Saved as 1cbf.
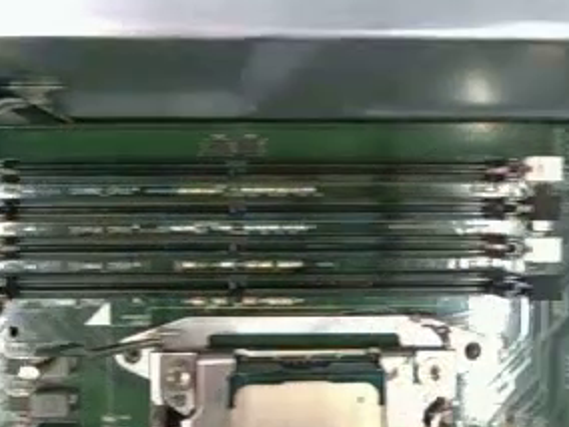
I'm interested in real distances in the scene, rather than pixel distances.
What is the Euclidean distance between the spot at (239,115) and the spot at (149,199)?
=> 1.3 inches
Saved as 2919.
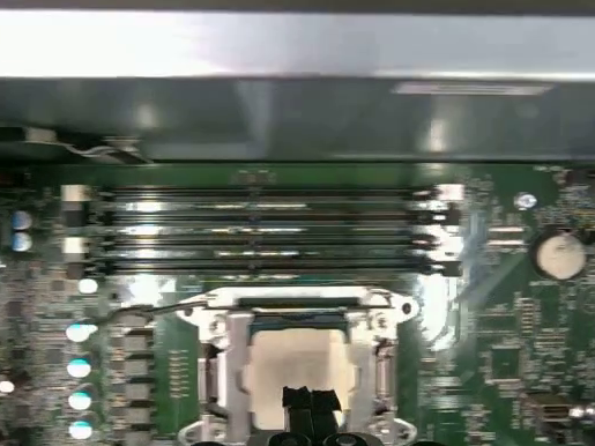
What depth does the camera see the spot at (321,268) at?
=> 7.9 inches
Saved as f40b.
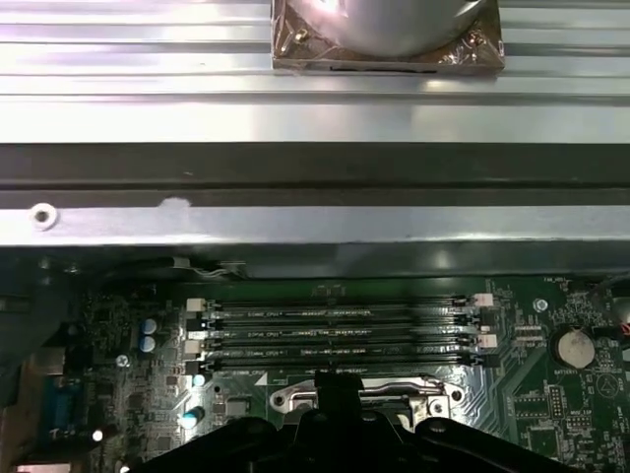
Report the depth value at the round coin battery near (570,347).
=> 8.3 inches
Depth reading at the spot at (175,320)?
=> 8.4 inches
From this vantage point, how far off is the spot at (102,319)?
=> 8.4 inches
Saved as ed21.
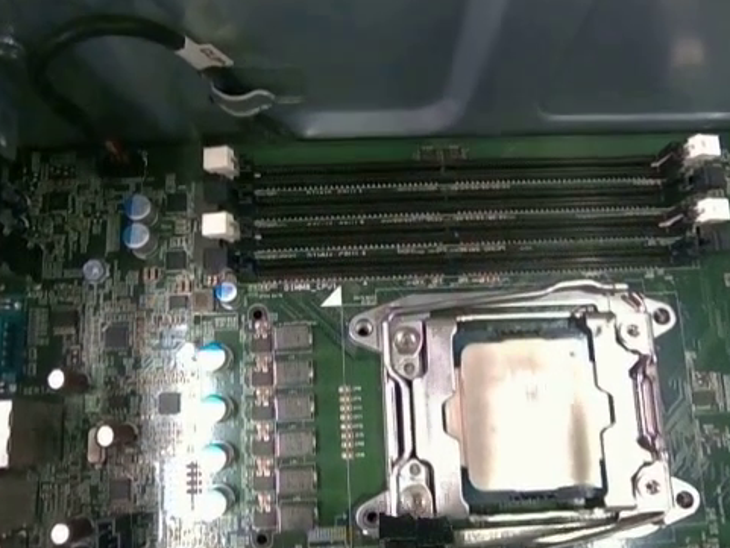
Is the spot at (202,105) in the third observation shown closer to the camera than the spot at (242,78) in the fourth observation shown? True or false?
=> False
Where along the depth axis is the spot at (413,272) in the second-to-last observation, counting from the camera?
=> 8.4 inches
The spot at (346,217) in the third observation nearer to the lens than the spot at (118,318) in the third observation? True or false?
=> True
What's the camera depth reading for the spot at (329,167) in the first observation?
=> 8.7 inches
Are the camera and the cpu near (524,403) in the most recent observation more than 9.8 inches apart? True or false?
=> False
